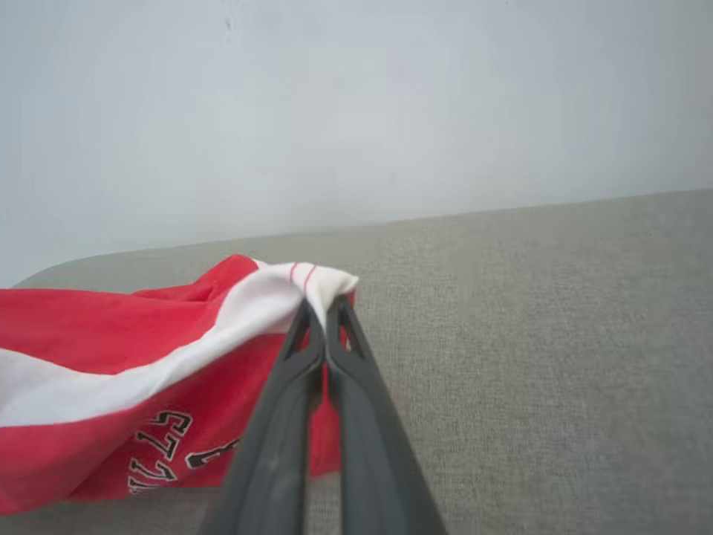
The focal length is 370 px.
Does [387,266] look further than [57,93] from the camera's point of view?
No

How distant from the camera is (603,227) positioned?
0.353 metres

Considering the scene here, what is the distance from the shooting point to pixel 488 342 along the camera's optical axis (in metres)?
0.238

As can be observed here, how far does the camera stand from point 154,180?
2.047 ft

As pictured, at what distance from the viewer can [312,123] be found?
0.523 metres

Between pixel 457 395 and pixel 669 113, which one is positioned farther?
pixel 669 113

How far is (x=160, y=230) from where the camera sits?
0.673 meters

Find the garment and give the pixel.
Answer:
[50,416]

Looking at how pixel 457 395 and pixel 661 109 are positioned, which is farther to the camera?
pixel 661 109

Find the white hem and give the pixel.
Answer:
[324,285]

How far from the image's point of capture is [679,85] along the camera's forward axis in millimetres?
409

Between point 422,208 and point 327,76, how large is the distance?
216mm

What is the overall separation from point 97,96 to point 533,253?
669 millimetres

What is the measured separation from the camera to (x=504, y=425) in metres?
0.186

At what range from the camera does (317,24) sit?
18.26 inches

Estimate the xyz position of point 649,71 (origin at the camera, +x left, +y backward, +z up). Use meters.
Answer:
(-0.315, -0.410, 0.211)

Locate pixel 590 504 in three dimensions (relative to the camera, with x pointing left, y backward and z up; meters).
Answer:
(-0.101, -0.149, -0.101)

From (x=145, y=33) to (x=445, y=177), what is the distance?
18.21 inches

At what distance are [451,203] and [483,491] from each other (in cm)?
42.6
